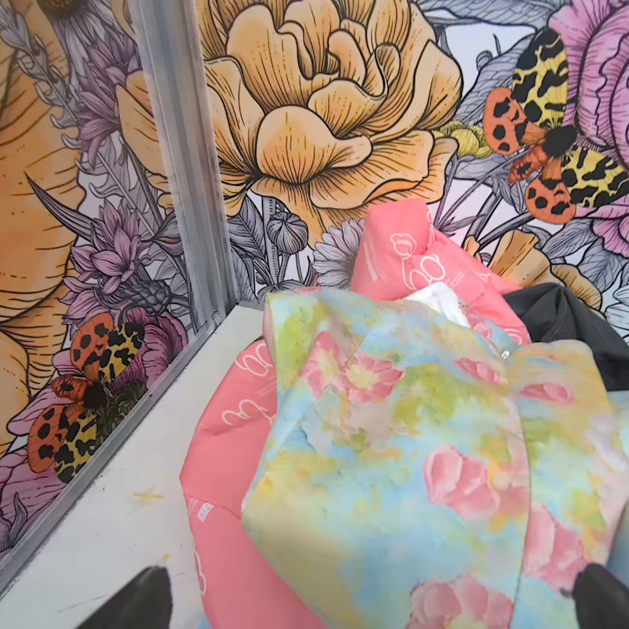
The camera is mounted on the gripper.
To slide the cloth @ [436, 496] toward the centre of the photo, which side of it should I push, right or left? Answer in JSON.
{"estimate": "right"}
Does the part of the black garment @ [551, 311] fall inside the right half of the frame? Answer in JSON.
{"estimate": "yes"}
